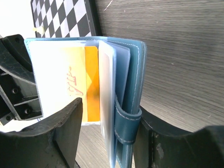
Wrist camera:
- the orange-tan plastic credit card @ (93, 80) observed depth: 14.7 cm
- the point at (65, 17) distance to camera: 32.0 cm
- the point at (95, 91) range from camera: 15.1 cm
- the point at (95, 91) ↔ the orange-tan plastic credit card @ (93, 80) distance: 1.2 cm
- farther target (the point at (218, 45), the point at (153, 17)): the point at (153, 17)
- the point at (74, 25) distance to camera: 29.4 cm
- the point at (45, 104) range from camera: 15.7 cm
